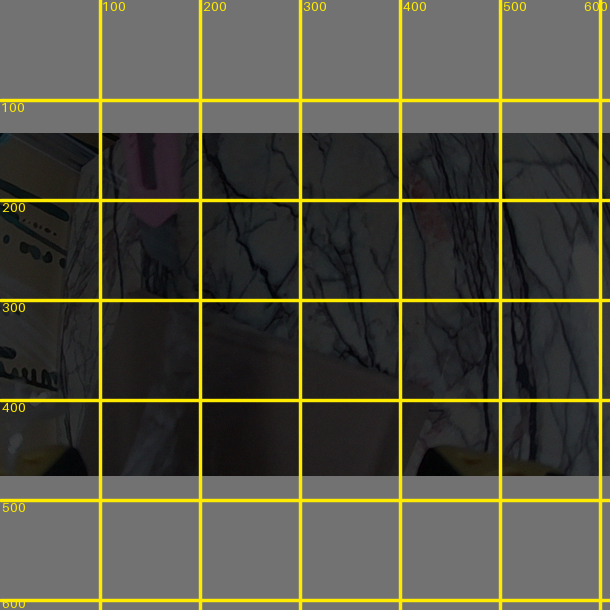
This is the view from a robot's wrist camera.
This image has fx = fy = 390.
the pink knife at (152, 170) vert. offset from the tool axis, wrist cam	5.5 cm up
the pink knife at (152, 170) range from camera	14.8 cm
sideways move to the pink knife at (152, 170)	3.1 cm to the left
